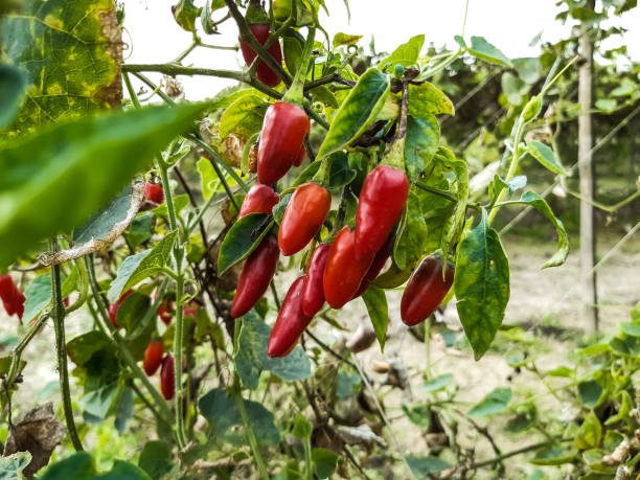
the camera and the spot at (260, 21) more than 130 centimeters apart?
No.
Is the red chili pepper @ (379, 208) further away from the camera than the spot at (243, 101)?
No.
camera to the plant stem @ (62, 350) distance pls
Approx. 59.5 centimeters.
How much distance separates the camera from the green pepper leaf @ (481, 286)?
Approx. 52.9 centimeters.
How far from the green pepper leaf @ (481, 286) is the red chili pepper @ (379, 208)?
Approx. 8.6 centimeters.
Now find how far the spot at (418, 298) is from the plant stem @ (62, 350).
Approx. 23.2 centimeters.
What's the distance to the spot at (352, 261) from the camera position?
Approx. 51.2 centimeters.
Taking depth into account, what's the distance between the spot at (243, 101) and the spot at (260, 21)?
Approx. 5.1 centimeters.
